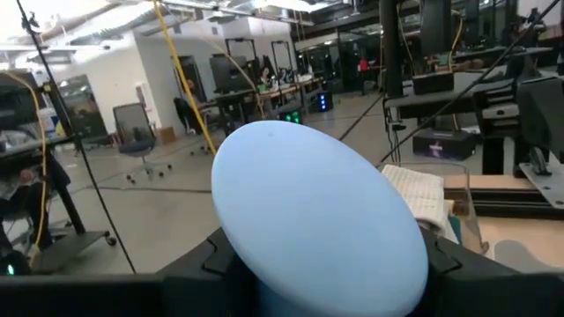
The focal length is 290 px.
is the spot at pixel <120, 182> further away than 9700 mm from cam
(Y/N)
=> N
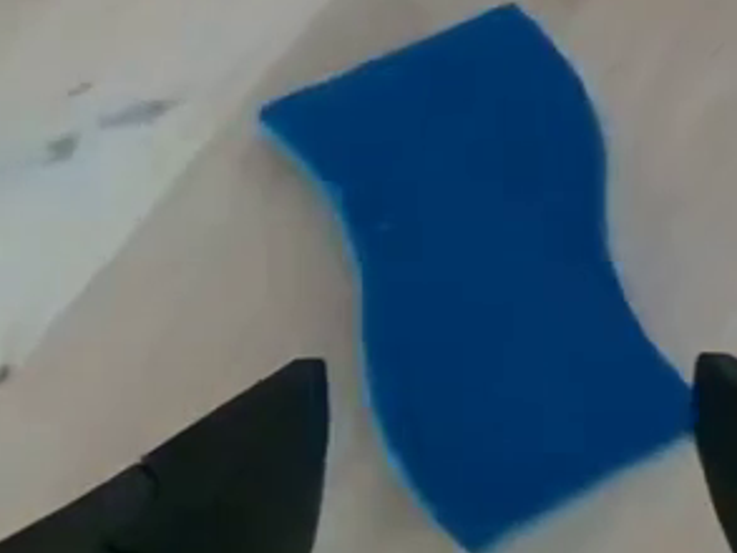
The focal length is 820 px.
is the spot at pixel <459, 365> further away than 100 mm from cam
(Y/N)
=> Y
